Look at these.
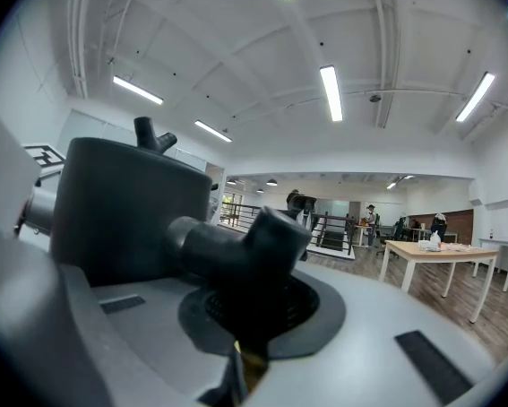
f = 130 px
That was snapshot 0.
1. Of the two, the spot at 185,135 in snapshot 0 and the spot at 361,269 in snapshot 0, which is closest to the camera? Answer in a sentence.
Between the spot at 185,135 in snapshot 0 and the spot at 361,269 in snapshot 0, the lens is nearest to the spot at 361,269 in snapshot 0.
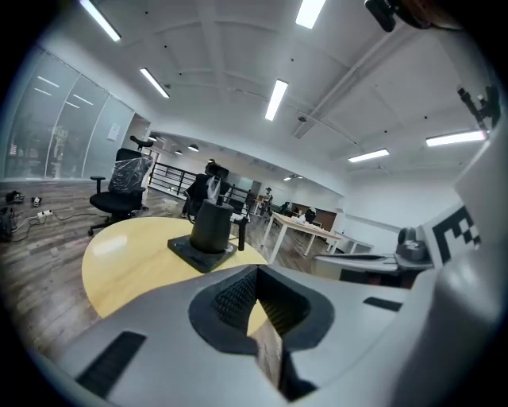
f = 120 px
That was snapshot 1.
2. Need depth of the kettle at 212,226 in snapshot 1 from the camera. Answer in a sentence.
Looking through the camera, the kettle at 212,226 in snapshot 1 is about 0.34 m away.
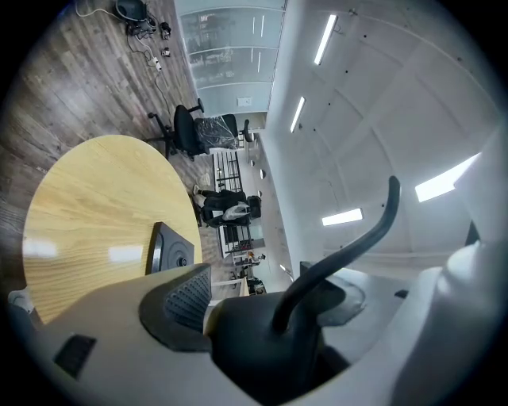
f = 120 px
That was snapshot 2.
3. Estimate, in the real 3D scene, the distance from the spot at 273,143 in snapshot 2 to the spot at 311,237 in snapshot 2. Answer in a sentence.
The spot at 311,237 in snapshot 2 lies at a distance from the spot at 273,143 in snapshot 2 of about 4.06 m.
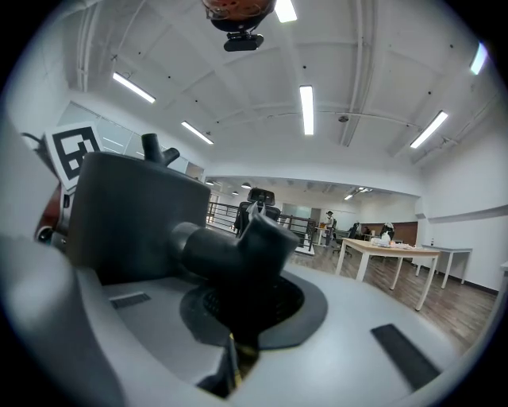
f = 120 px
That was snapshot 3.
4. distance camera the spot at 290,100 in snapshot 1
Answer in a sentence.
The estimated depth of the spot at 290,100 in snapshot 1 from the camera is 2.46 m.
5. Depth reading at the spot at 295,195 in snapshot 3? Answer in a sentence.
The distance between the lens and the spot at 295,195 in snapshot 3 is 5.37 m.
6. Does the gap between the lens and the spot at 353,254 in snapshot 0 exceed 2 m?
yes
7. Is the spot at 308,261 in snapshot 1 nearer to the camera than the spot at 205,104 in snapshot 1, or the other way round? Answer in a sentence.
Looking at the spot at 205,104 in snapshot 1 and the spot at 308,261 in snapshot 1, the camera sits closer to the spot at 308,261 in snapshot 1.
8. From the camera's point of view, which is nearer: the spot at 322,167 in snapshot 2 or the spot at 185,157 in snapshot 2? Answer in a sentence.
Looking at the spot at 322,167 in snapshot 2 and the spot at 185,157 in snapshot 2, what sits nearer the lens is the spot at 185,157 in snapshot 2.
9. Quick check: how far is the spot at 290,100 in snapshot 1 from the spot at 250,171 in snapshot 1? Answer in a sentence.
The Euclidean distance from the spot at 290,100 in snapshot 1 to the spot at 250,171 in snapshot 1 measures 3.58 m.
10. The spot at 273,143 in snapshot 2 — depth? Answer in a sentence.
The spot at 273,143 in snapshot 2 is at a depth of 4.77 m.
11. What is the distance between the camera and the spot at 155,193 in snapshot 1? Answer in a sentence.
The camera sees the spot at 155,193 in snapshot 1 at a depth of 3.35 m.
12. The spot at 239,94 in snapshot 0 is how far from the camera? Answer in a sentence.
The spot at 239,94 in snapshot 0 is at a depth of 2.88 m.
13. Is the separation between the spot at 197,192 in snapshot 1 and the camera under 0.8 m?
no
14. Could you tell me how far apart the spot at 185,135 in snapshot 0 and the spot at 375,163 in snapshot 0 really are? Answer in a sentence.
The segment joining the spot at 185,135 in snapshot 0 and the spot at 375,163 in snapshot 0 has a length of 5.73 m.
